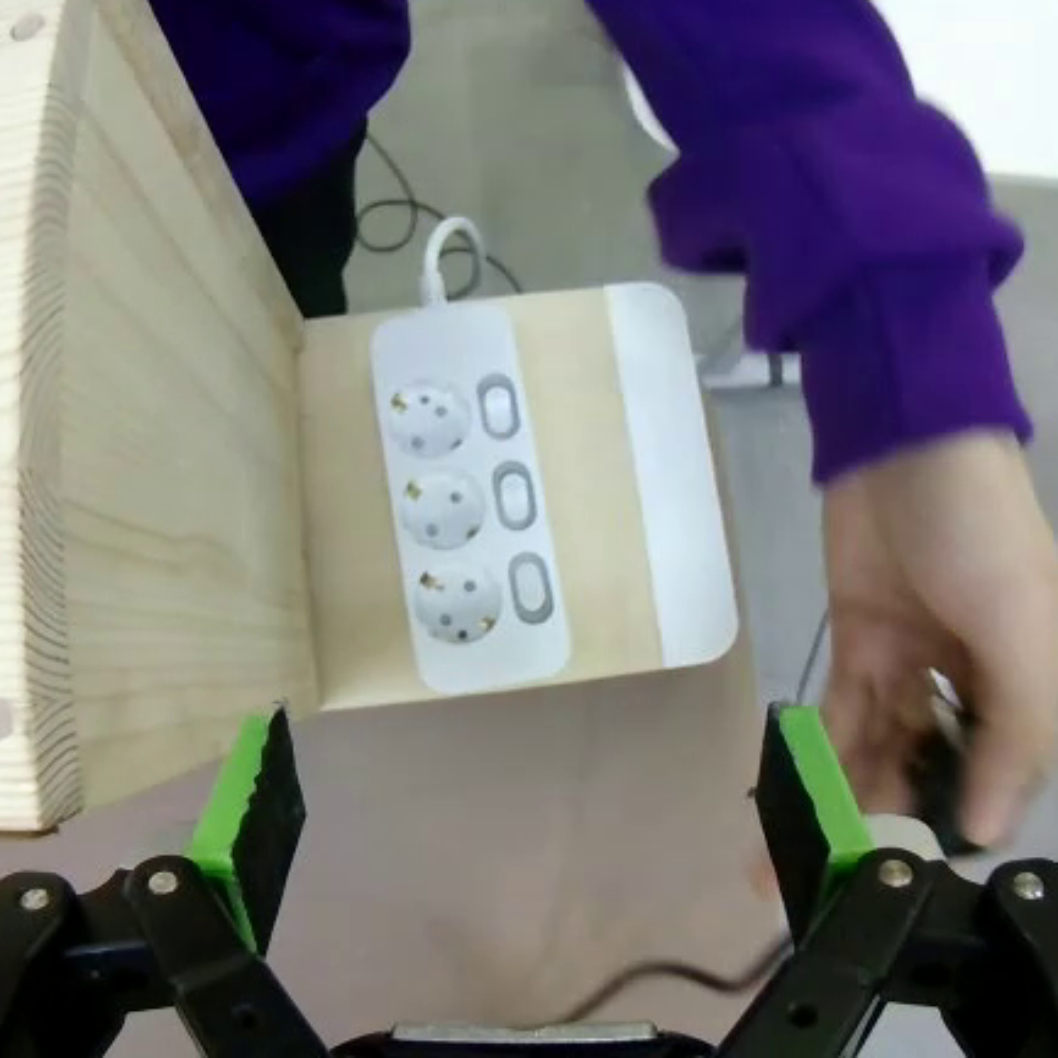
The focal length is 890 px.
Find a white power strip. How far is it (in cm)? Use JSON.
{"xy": [465, 485], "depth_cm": 39.4}
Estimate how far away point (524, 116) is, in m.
1.519
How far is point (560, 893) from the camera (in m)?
0.450
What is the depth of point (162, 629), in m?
0.205
